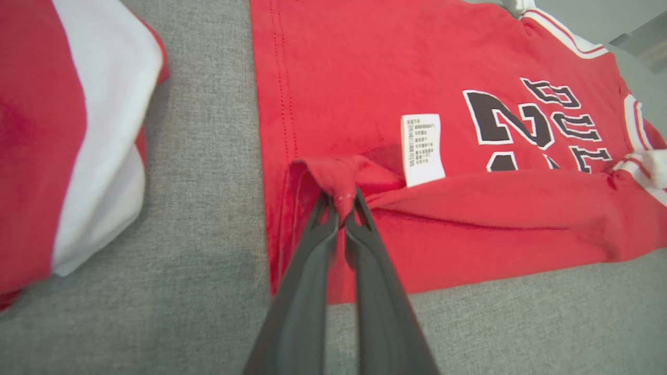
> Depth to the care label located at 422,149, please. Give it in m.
approx. 0.120 meters
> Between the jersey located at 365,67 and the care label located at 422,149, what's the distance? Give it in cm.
approx. 7.2 centimeters
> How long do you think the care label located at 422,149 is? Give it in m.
approx. 0.033 meters
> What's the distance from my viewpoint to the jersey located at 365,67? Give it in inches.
approx. 6.3 inches
